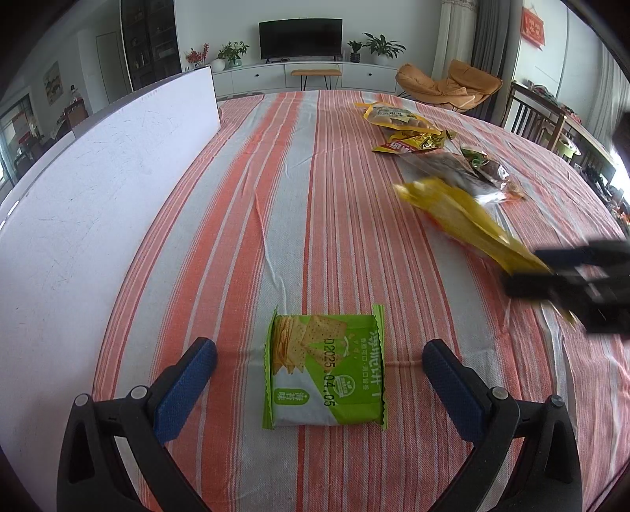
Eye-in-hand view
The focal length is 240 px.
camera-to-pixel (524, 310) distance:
12.0 centimetres.
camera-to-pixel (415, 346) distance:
11.1 centimetres.
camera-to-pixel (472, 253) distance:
14.8 centimetres.
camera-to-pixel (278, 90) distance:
212.0 centimetres.
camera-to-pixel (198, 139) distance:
22.5 centimetres.
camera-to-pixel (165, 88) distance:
13.8 centimetres.
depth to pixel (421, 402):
9.4 centimetres.
